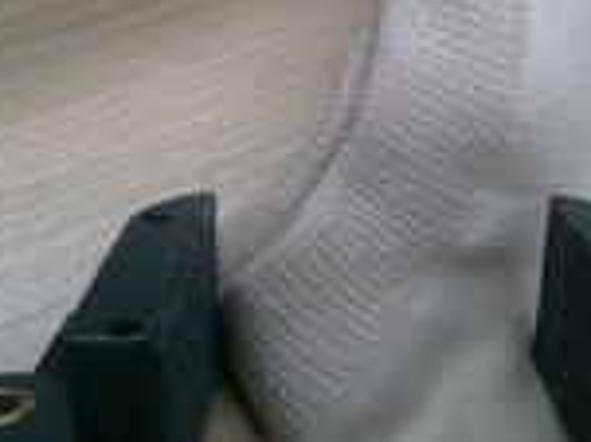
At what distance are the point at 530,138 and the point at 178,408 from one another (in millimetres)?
57

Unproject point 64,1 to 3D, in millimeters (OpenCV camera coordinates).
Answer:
(-37, -35, 137)

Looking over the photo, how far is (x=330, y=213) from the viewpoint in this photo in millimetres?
104

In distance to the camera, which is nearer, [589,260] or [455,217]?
[589,260]

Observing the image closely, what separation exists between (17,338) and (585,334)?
0.07m

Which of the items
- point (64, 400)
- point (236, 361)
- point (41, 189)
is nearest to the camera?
point (64, 400)

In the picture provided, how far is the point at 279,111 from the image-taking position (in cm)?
12.9

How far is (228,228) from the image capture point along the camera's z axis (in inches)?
4.26

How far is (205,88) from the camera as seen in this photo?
0.13 m

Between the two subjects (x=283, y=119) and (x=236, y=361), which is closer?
(x=236, y=361)

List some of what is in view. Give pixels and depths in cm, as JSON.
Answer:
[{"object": "sock", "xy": [565, 138], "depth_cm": 10.3}]

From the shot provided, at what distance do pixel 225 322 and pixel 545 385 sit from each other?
0.120ft

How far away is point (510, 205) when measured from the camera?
0.321 feet

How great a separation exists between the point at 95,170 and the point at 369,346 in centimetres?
4.8

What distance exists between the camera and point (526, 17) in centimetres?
10.6

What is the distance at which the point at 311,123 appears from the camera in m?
0.13

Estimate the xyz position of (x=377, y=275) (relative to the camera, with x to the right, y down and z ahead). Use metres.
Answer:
(0.010, 0.007, 0.106)

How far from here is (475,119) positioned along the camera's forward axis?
4.11 inches
